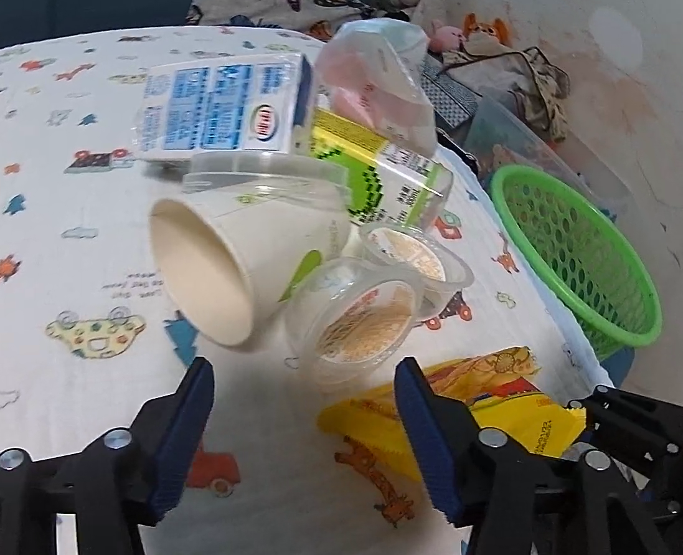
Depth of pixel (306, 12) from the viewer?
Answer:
Around 1003mm.
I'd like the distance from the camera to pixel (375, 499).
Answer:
Estimated at 154mm.
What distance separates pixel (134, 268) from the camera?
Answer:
About 185mm from the camera.
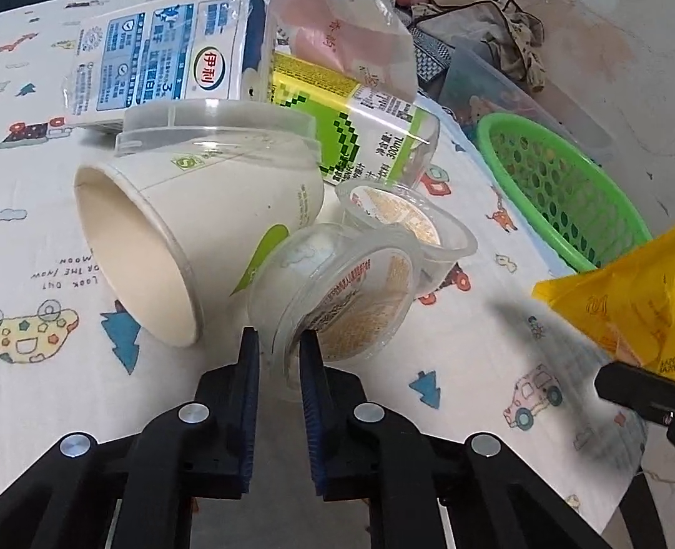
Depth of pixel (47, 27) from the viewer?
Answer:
Around 249mm.
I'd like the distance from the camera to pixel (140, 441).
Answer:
Estimated at 65mm.
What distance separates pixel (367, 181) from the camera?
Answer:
About 195mm from the camera.
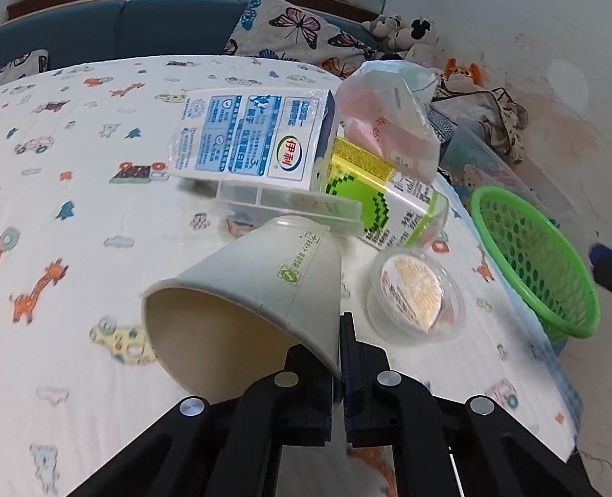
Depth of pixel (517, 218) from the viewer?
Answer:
Around 420mm.
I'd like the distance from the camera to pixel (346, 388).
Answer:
Estimated at 76mm.
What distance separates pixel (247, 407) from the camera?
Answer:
About 68mm from the camera.
